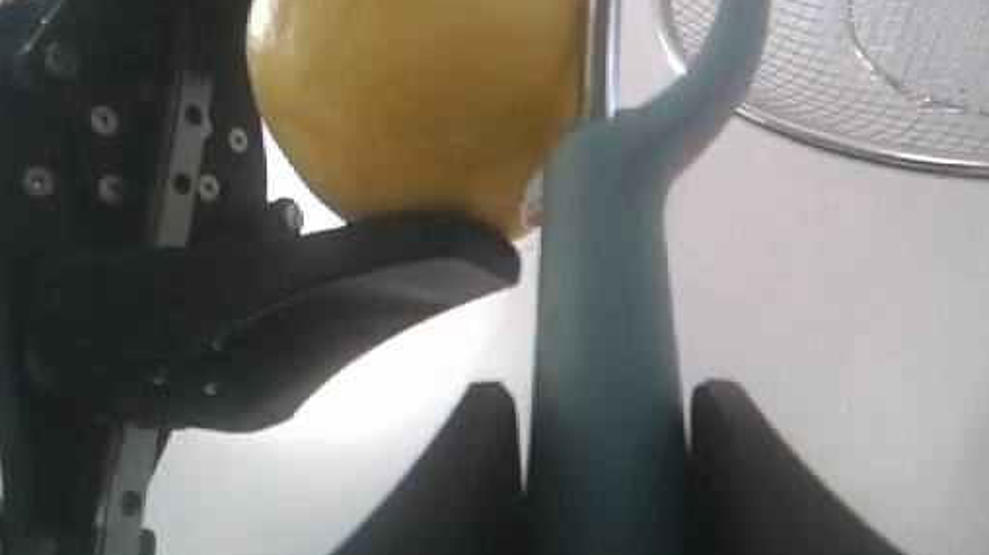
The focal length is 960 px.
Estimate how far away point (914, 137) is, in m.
0.317
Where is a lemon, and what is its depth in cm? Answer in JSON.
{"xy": [415, 18], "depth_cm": 13.7}
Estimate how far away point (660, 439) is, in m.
0.101
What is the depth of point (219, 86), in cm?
21.1
